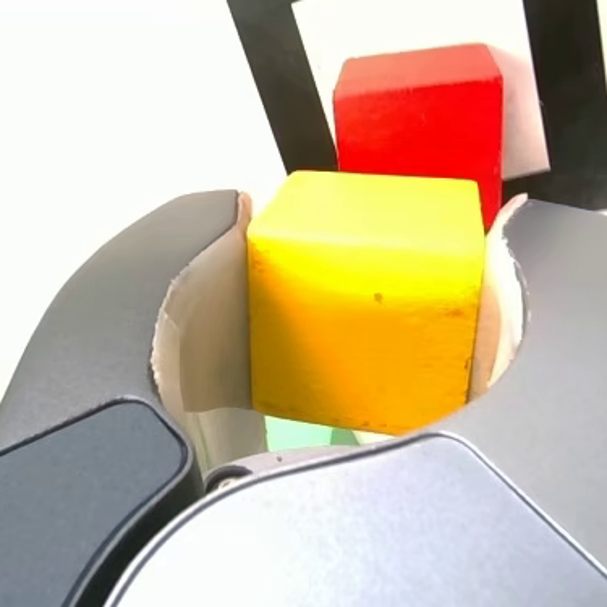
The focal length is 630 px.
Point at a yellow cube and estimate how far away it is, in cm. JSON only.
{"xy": [368, 298], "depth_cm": 10.2}
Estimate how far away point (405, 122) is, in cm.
15.4
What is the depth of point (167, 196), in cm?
22.4
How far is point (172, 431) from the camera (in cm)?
6.9
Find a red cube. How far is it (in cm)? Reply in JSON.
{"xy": [420, 122], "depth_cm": 15.3}
